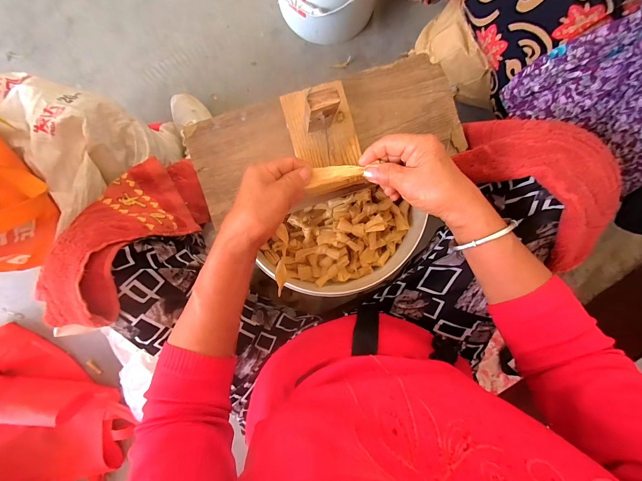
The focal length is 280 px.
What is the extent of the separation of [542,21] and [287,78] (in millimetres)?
541

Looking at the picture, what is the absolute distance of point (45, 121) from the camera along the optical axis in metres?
0.38

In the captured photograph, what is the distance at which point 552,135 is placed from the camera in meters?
0.30

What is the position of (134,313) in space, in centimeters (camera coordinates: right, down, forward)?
(-23.6, 9.3, 35.6)

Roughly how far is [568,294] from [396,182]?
207 millimetres

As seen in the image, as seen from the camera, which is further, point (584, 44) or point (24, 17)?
point (24, 17)

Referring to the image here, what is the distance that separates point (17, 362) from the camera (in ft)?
2.32

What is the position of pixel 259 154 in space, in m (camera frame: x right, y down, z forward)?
(-0.090, -0.125, 0.408)

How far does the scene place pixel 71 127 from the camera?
1.298 feet

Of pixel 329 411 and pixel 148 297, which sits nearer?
pixel 329 411

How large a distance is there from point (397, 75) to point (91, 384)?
3.170 ft

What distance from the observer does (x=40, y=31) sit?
2.373ft

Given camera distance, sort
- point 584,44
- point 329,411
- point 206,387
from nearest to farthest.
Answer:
point 329,411 → point 206,387 → point 584,44

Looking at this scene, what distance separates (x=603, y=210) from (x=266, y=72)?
0.75m

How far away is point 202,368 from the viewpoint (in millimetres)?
284

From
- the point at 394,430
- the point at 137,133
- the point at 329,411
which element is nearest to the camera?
the point at 394,430

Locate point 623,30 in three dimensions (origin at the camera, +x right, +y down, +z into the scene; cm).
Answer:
(37.5, -26.0, 34.7)

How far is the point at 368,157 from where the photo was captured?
321mm

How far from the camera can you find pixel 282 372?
0.37 metres

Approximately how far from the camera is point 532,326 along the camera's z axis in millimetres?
287

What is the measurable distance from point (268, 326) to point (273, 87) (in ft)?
2.00

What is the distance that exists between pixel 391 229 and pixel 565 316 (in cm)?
26.4

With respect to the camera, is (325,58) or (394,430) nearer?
(394,430)
